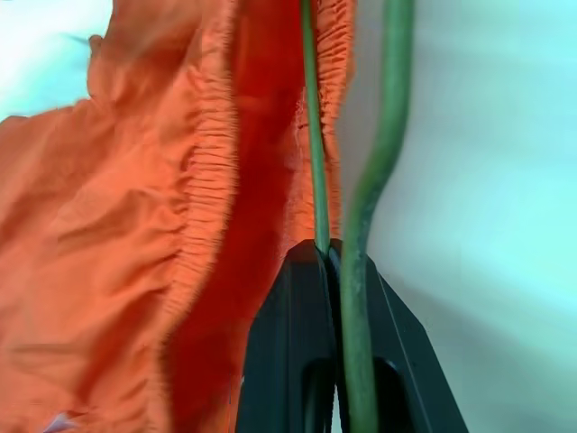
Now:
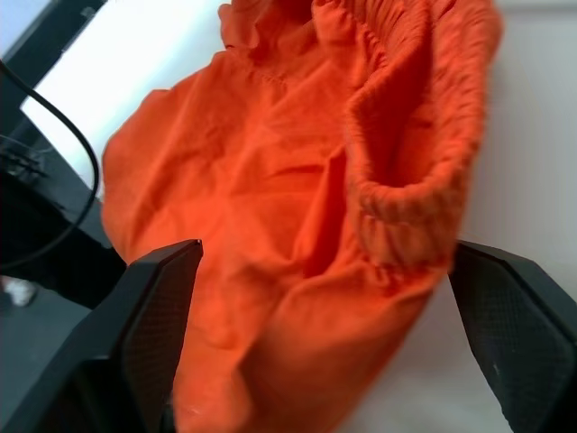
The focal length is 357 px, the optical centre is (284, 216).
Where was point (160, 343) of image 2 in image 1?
on the gripper
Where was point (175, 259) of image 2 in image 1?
on the gripper
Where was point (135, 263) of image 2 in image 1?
on the gripper
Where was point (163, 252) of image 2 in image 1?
on the gripper
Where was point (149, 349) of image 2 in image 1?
on the gripper
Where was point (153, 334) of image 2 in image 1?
on the gripper
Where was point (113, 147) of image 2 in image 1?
out of view
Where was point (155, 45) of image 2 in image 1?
out of view
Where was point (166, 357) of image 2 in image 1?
on the gripper
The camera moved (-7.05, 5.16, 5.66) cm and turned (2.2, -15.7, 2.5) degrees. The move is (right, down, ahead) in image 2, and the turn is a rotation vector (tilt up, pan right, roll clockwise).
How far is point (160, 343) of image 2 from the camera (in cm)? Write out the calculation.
Match in image 1: it moves with the camera, so can't triangulate
Depth by eye ≈ 7.3 cm
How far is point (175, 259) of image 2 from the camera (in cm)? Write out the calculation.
Match in image 1: it moves with the camera, so can't triangulate
Depth by eye ≈ 8.4 cm
